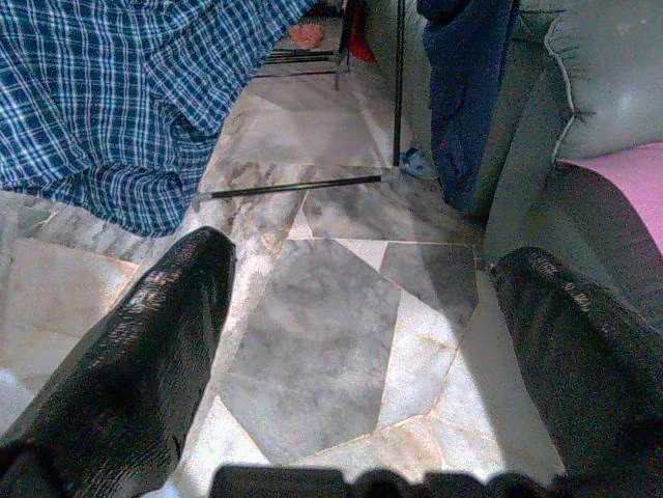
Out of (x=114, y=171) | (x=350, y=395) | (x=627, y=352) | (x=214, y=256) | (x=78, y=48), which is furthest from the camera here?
(x=350, y=395)

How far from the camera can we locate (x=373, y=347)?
2.744 feet

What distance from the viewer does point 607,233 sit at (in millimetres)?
509

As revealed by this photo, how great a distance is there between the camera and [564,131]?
1.910ft

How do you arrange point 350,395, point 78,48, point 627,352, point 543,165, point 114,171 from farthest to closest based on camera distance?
1. point 350,395
2. point 543,165
3. point 114,171
4. point 78,48
5. point 627,352

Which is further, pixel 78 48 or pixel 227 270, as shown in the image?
pixel 78 48

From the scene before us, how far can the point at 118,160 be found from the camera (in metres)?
0.45

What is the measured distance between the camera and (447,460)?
2.315ft

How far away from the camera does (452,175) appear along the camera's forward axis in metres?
0.58

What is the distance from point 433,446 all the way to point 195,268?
75.3 cm

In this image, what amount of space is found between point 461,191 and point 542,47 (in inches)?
10.32

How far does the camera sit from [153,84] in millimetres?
448

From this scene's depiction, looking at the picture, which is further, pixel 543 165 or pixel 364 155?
pixel 364 155

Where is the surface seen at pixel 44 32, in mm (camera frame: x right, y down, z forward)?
(-251, -186, 368)

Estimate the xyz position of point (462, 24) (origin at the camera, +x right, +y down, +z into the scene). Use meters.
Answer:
(0.140, -0.236, 0.448)

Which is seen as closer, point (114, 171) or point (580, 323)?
point (580, 323)

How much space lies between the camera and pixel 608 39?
0.53 metres

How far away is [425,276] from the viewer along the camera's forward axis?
948mm

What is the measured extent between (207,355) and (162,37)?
0.46m

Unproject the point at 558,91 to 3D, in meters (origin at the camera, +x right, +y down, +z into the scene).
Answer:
(0.319, -0.215, 0.589)

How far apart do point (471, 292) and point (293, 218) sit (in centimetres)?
45.8

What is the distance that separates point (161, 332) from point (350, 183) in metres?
1.11

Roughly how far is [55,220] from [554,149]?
3.636ft
